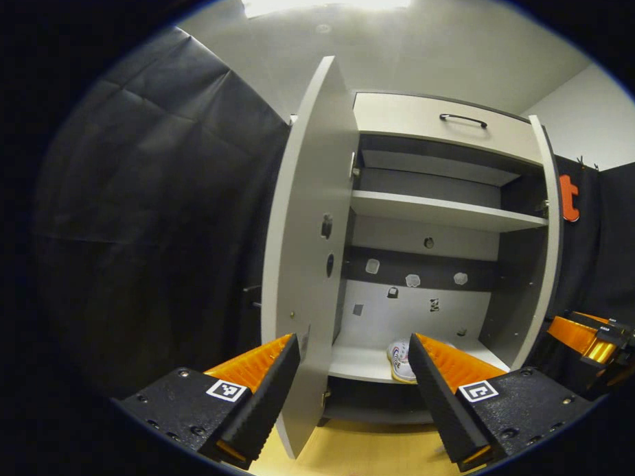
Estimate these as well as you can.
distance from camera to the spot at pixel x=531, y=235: 0.356 meters
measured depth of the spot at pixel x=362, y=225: 0.676 meters
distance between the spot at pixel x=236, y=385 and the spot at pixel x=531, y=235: 0.645 meters
